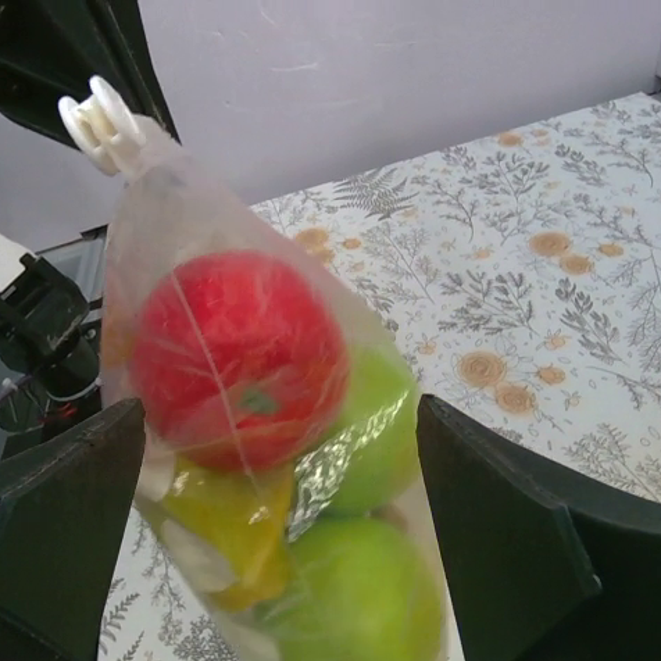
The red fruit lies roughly 1.7cm from the fingertips.
